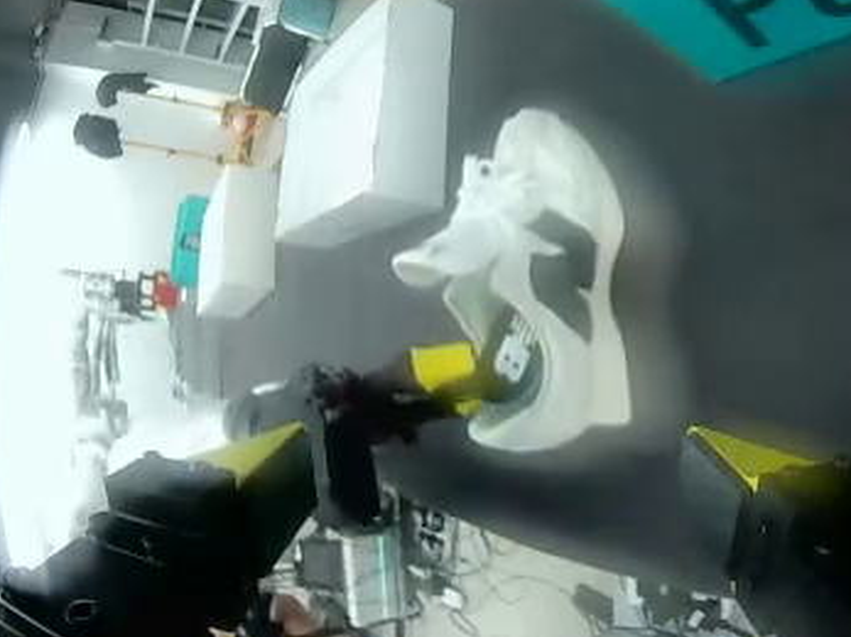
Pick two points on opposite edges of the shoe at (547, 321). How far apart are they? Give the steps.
Actual span ≈ 23.9 cm
Edges: (472, 158), (595, 425)
Span in pixels = √((595 - 472)² + (425 - 158)²) = 294 px
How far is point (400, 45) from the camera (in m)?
0.599
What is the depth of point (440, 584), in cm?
170.7
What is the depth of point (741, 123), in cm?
34.3
